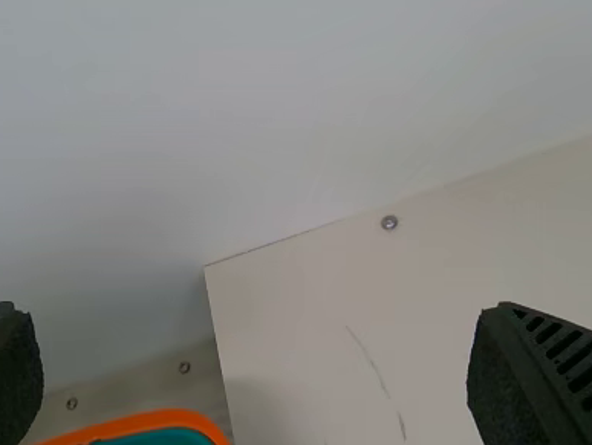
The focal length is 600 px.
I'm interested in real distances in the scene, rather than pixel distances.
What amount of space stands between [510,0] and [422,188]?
176 millimetres

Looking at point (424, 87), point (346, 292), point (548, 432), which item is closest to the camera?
point (548, 432)

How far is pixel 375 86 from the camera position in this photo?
41.5cm

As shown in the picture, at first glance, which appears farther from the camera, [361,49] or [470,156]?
[470,156]

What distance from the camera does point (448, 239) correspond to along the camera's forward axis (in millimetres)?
493

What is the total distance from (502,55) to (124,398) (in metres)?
0.48

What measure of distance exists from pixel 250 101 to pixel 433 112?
14.0cm

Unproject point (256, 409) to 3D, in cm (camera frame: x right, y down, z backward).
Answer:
(-3.1, 14.6, -45.8)

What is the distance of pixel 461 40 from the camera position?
1.314ft

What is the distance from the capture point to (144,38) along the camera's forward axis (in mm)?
349

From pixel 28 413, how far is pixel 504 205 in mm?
451

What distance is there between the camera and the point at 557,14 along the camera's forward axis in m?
0.40

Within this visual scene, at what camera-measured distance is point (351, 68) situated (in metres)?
0.40

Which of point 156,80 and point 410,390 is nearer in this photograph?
point 156,80

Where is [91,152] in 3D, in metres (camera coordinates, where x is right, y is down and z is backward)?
(-0.138, -0.047, -0.406)

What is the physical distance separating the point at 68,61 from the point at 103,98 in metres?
0.03

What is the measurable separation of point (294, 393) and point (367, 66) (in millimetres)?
247

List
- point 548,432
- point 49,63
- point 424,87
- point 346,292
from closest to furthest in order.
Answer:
point 548,432 → point 49,63 → point 424,87 → point 346,292

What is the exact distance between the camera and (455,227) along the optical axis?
49.8 cm

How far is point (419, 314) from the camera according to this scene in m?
0.47

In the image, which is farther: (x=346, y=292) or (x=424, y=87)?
(x=346, y=292)

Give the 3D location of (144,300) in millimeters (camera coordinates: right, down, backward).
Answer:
(-143, 74, -561)

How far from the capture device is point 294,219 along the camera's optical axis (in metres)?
0.51
